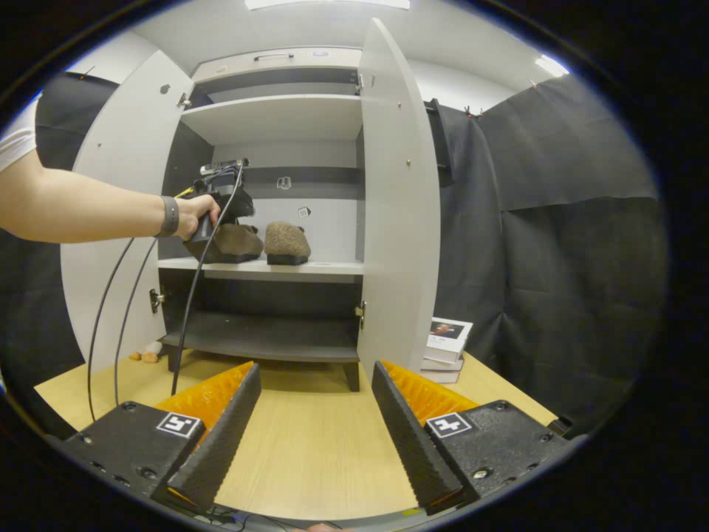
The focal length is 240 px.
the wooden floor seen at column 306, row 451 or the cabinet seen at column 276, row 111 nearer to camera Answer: It looks like the wooden floor is nearer.
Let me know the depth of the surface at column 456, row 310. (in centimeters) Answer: Depth: 111.1 centimeters.
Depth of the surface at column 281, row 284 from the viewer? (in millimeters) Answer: It's about 659 millimeters away.
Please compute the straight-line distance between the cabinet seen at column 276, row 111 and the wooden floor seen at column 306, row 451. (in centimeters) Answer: The distance is about 83.9 centimeters.
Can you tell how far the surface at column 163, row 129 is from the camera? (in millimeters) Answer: Maybe 329 millimeters.
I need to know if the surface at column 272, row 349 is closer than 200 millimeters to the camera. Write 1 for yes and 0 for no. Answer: 0
